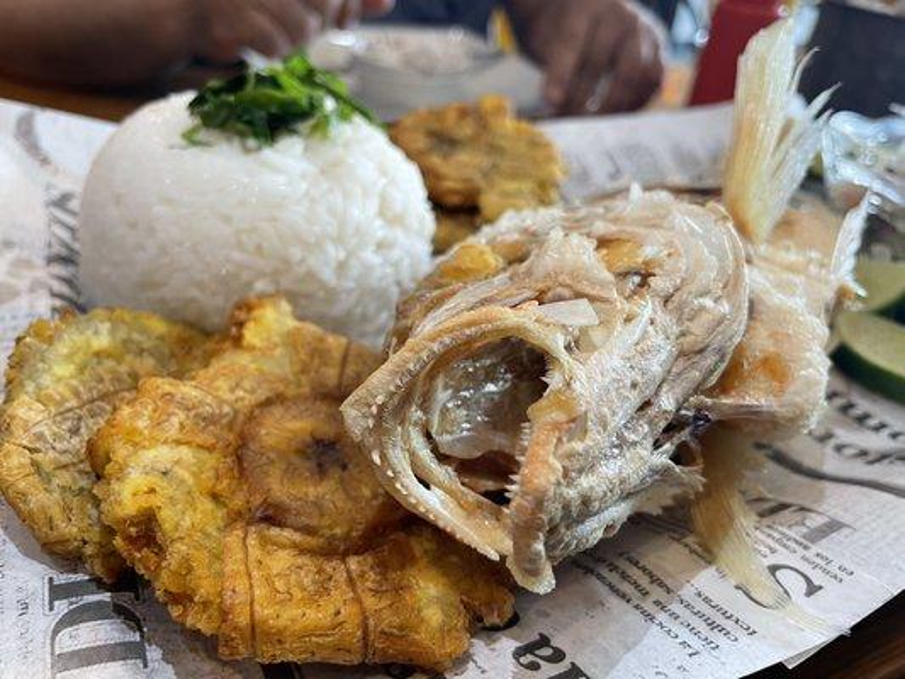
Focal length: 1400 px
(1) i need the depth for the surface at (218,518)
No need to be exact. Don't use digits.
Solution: Thirty-three centimetres
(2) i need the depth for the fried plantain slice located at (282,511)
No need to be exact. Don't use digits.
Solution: Thirty-three centimetres
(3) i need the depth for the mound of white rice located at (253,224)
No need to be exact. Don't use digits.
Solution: Forty-two centimetres
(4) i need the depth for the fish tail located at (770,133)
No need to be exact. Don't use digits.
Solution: Forty centimetres
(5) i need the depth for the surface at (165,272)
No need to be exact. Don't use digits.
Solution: Forty-three centimetres
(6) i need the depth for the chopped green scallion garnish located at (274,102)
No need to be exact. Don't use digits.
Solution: Forty-three centimetres
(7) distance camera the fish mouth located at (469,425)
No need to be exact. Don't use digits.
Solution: Thirty-three centimetres
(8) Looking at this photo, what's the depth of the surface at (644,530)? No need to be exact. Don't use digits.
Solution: Thirty-seven centimetres
